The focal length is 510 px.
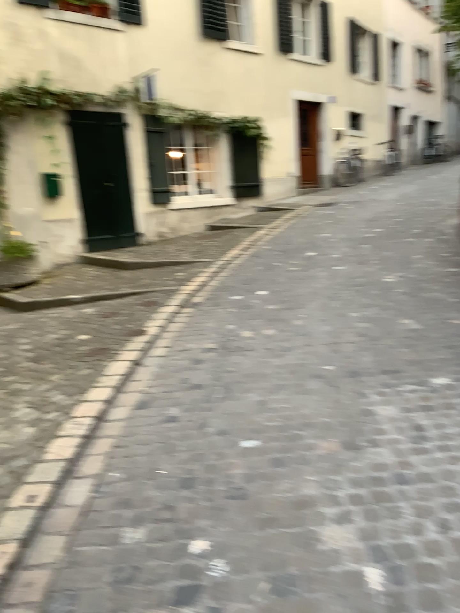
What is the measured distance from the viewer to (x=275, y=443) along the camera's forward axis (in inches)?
99.7

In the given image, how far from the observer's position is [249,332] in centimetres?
421

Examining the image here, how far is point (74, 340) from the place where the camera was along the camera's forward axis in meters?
4.45

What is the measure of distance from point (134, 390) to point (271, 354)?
1008mm

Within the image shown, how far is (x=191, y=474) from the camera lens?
235 centimetres

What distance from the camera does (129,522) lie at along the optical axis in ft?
6.80

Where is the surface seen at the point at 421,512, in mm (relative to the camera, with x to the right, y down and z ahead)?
(718, 782, 1935)

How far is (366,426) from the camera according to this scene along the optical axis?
2.59 m

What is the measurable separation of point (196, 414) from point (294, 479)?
86 cm

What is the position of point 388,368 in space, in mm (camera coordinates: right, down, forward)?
(990, 404, 3236)

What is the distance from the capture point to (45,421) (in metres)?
3.00

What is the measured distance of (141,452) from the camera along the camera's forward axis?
8.50ft

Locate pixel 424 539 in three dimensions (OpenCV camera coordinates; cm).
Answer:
(68, 82, 180)

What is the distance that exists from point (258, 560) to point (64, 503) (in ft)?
3.06

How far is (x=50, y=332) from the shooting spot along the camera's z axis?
4.72m

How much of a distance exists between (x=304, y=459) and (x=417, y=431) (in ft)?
1.94

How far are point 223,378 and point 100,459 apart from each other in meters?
1.07

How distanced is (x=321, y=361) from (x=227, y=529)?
66.9 inches
